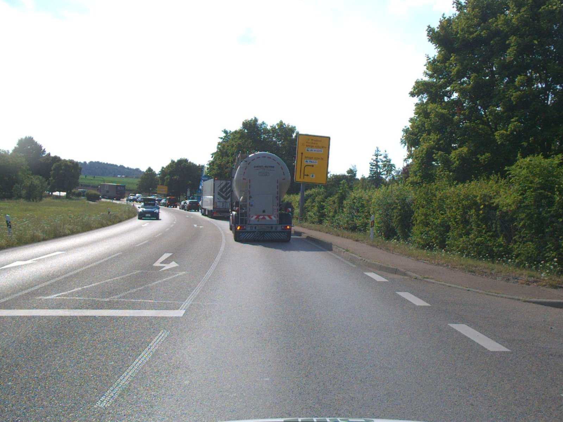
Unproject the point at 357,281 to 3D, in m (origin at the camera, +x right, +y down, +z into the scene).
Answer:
(1.63, 1.43, 12.14)

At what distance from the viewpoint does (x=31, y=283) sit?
11333 millimetres

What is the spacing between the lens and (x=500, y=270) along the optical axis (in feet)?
41.7

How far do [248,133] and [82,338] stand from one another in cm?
7206

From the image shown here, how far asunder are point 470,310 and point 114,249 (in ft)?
45.9

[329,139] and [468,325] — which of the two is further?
[329,139]

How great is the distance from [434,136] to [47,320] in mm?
18190

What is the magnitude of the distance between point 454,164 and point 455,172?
371 mm

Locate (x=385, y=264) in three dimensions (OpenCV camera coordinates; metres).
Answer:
(2.62, 1.28, 14.33)

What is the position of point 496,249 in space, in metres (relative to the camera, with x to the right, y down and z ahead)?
(5.44, 0.93, 14.25)

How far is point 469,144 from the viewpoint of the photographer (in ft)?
66.5

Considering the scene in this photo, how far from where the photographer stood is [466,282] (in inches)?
466

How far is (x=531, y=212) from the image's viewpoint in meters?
13.5

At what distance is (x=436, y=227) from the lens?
17.7 metres

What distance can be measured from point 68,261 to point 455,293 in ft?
33.9

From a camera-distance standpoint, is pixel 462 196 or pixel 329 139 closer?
pixel 462 196

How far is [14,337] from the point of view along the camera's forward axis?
22.2 ft

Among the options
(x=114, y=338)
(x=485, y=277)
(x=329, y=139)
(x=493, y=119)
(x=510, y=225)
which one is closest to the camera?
(x=114, y=338)

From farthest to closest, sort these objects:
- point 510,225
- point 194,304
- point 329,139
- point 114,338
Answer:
point 329,139
point 510,225
point 194,304
point 114,338

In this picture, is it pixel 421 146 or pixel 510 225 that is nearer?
pixel 510 225

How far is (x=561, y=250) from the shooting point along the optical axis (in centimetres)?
1252

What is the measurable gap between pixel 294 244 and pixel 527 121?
10115 millimetres

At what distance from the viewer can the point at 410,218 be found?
21.6 meters
